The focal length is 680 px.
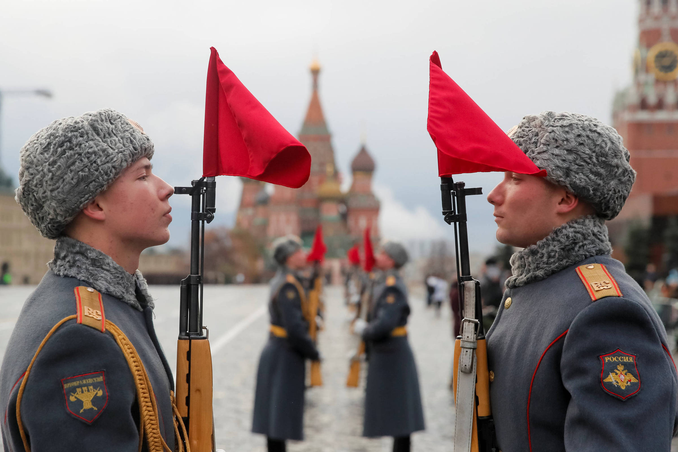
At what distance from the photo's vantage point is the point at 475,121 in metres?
2.14

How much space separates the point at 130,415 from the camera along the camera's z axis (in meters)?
1.84

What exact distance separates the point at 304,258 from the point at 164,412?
14.2 feet

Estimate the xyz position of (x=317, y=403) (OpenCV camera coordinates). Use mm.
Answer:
(-259, 2189, 8414)

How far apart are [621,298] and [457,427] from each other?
682 mm

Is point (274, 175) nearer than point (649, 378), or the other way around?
point (649, 378)

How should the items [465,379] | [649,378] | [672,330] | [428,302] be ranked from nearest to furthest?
1. [649,378]
2. [465,379]
3. [672,330]
4. [428,302]

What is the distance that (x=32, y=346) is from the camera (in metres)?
1.84

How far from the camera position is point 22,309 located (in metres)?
2.06

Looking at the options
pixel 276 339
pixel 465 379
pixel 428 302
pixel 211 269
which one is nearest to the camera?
pixel 465 379

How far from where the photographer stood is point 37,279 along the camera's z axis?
135 ft

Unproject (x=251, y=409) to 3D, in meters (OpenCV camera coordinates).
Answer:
(-1.03, 2.16, 8.03)

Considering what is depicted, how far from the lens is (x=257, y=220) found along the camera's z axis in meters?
76.6

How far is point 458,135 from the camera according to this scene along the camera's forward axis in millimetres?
2148

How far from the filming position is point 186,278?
2.35 meters

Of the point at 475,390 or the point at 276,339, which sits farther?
the point at 276,339

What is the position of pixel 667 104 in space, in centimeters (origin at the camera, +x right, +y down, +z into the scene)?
(2820, -1045, 5859)

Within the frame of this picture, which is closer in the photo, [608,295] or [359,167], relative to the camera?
[608,295]

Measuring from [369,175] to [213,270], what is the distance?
19.7 m

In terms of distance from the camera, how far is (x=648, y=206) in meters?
36.5

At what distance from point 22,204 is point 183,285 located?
1.89 feet

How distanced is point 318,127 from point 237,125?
73806 mm

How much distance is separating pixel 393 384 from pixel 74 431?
4460 mm
